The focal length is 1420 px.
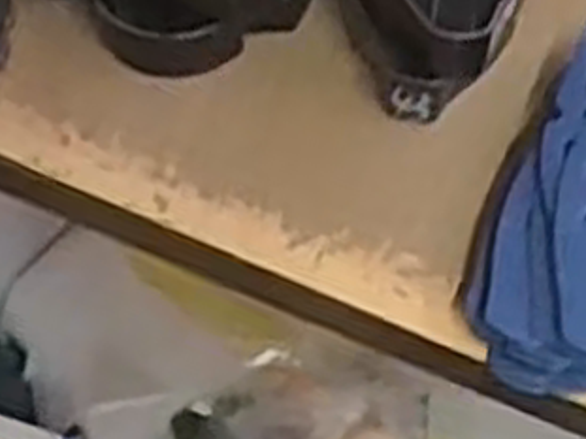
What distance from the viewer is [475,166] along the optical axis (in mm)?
777

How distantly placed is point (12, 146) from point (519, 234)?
0.272m

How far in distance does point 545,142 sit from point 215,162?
0.182 metres

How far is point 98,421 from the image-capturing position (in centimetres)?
108.4

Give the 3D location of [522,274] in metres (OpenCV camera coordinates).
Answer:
(0.113, 0.027, 0.695)

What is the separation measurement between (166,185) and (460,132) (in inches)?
6.48

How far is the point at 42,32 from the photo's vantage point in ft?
2.716

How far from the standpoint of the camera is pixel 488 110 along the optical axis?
0.799m

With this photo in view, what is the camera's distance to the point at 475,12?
759 millimetres

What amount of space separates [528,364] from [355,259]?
0.110 meters

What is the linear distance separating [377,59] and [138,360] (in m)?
0.404

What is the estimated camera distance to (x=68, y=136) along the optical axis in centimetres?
78.4

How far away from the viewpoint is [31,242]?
122.3cm

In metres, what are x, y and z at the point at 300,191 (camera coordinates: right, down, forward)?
(0.004, -0.015, 0.770)

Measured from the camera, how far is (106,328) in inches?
44.67

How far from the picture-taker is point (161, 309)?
1098 mm

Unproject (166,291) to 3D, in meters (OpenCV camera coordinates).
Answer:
(-0.092, 0.053, 1.079)
